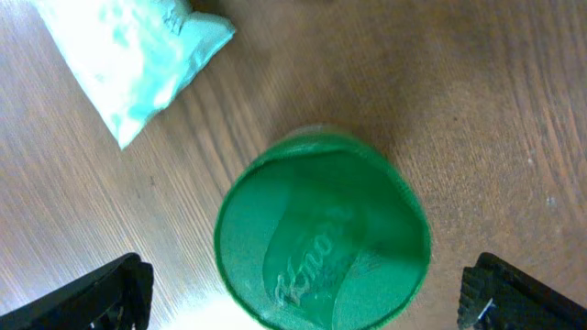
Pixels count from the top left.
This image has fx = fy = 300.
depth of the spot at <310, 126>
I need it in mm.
I'd say 166 mm.
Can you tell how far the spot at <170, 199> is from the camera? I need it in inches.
Depth: 7.1 in.
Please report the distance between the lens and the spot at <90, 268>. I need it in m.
The spot at <90, 268> sits about 0.196 m away.
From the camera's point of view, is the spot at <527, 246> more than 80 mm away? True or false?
true
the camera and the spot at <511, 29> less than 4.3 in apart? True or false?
false
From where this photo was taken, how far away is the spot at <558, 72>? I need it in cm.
Depth: 15.1 cm.
